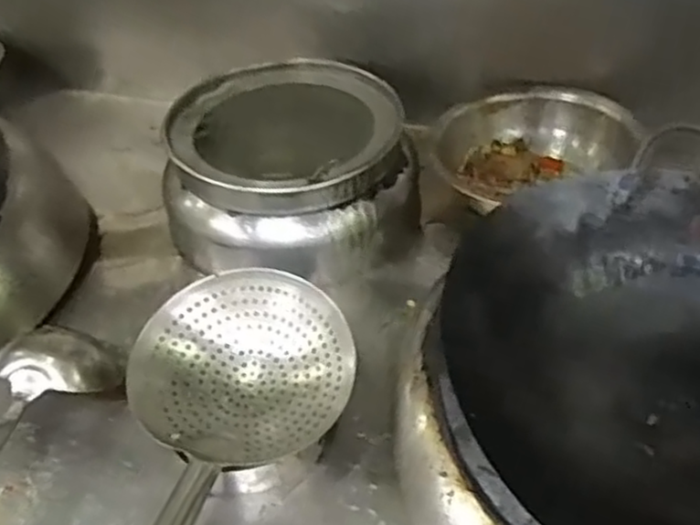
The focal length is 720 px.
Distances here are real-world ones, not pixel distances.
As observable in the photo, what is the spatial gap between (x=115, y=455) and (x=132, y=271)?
0.31m

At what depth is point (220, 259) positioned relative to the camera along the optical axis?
1.01 metres

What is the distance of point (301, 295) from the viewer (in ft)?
2.71

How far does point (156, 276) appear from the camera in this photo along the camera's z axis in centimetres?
101.3

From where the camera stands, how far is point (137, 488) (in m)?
0.76

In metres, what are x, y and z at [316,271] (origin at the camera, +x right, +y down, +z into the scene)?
(-0.045, 0.012, 0.968)

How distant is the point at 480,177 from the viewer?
3.509 feet

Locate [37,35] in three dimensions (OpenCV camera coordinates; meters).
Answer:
(-0.561, -0.407, 1.285)

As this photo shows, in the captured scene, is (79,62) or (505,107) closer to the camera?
(505,107)

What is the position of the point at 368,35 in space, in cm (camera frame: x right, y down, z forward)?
(3.4, -41.8, 131.9)

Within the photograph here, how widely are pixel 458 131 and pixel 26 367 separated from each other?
684 millimetres

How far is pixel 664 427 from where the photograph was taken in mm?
666

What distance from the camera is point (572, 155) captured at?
42.33 inches

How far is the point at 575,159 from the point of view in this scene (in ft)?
3.53

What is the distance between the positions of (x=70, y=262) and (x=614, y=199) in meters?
0.70

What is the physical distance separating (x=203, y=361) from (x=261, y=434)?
12.2 cm

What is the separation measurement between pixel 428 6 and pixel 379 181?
1.710ft

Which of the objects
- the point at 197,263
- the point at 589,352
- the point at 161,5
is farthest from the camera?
the point at 161,5

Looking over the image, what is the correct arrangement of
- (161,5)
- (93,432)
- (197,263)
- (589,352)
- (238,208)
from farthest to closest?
(161,5) > (197,263) > (238,208) > (93,432) > (589,352)

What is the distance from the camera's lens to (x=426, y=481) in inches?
26.30

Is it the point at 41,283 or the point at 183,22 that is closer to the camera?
the point at 41,283

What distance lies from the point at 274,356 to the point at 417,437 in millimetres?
212

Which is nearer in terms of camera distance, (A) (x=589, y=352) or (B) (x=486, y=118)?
(A) (x=589, y=352)
